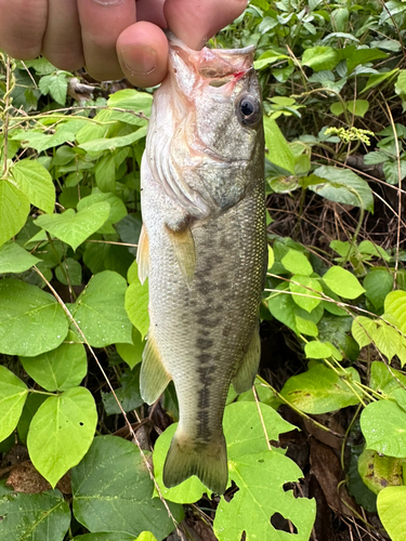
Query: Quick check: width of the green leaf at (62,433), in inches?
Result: 1.2
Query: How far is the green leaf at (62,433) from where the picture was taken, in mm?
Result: 291
